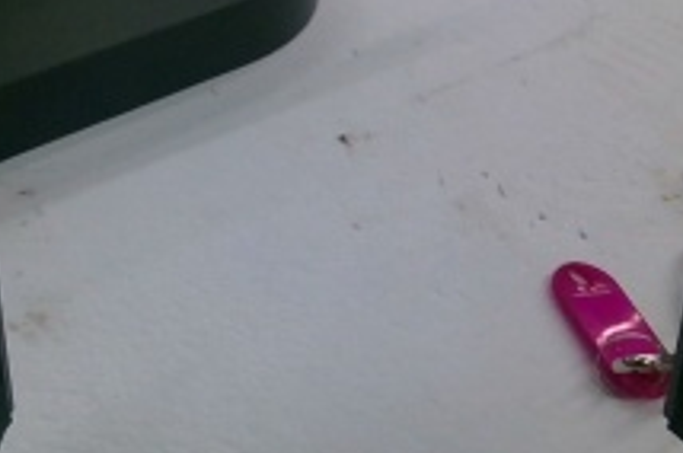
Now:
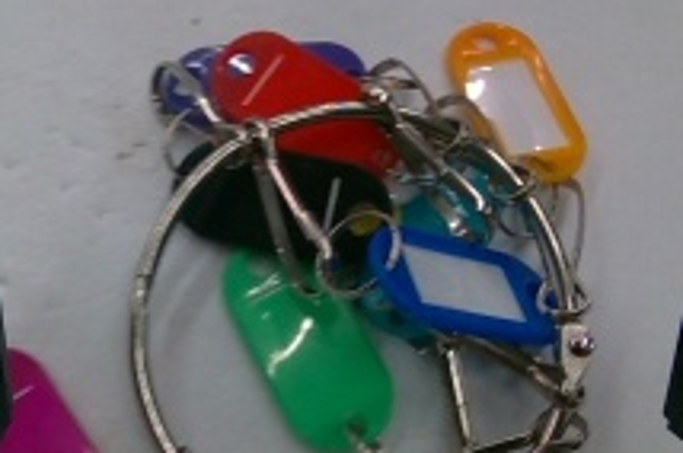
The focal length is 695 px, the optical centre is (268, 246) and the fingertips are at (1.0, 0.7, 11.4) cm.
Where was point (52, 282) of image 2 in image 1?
[618, 246]
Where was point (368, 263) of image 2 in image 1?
out of view
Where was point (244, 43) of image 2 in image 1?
out of view
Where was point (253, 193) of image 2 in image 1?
out of view
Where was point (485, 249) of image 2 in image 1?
out of view
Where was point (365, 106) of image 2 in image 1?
out of view
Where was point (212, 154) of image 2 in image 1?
out of view
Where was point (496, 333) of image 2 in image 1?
out of view
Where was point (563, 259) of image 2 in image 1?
out of view
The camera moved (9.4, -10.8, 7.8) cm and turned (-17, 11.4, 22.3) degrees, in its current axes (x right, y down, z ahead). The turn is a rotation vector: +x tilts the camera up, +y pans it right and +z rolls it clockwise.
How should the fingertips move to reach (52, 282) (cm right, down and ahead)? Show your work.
In image 1: (618, 246)
Lens distortion: small
Without the rotation = (618, 246) rotated by (17, -11.4, -22.3) degrees = (413, -63)
Parallax in x = 413 − 52 = 361 px
Pixels from centre = 413 − 268 = 145 px
Depth = (focal length × move right − pixels from centre × move ahead) / parallax = (695 × 9.4 − 145 × 7.8) / 361 = (6533 − 1131) / 361 = 5402 / 361 = 15.0 cm
Right of the camera = (x − centre x) × depth / focal length = (52 − 268) × 15.0 / 695 = -4.7 cm
Down from the camera = (y − centre y) × depth / focal length = (282 − 246) × 15.0 / 695 = 0.8 cm
Offset = (right, down, depth) − fingertips = (-4.7, 0.8, 15.0) − (1.0, 0.7, 11.4) = (-5.7, 0.1, 3.6) cm
Would the fingertips close on that exact spot? no
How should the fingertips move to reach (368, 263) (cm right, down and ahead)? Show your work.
In image 1: out of view, so can't triangulate
Depth ≈ 12.0 cm
Right of the camera = (x − centre x) × depth / focal length = (368 − 268) × 12.0 / 695 = 1.7 cm
Down from the camera = (y − centre y) × depth / focal length = (263 − 246) × 12.0 / 695 = 0.3 cm
Offset = (right, down, depth) − fingertips = (1.7, 0.3, 12.0) − (1.0, 0.7, 11.4) = (0.7, -0.4, 0.6) cm
Would the fingertips close on that exact spot? maybe
